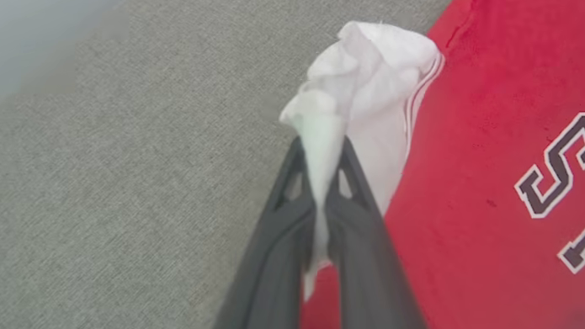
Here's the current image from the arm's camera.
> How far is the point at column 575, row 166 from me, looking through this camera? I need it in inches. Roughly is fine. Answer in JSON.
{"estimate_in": 9}
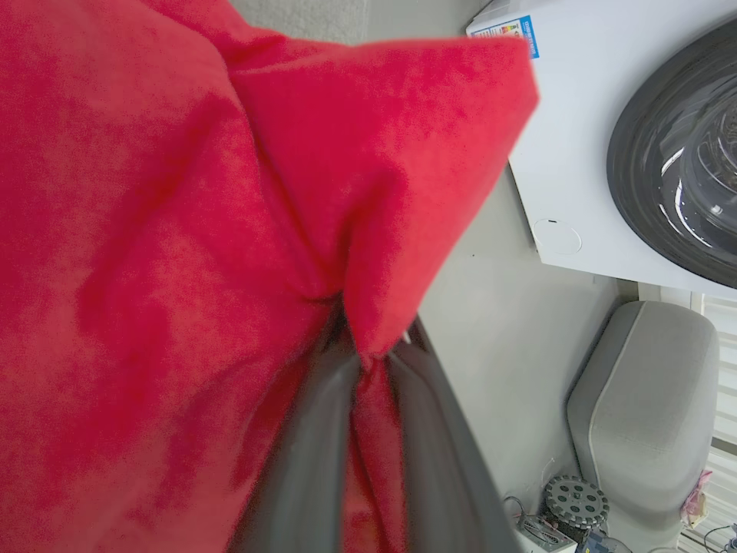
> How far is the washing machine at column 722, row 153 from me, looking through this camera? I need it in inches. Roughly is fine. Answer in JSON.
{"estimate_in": 22}
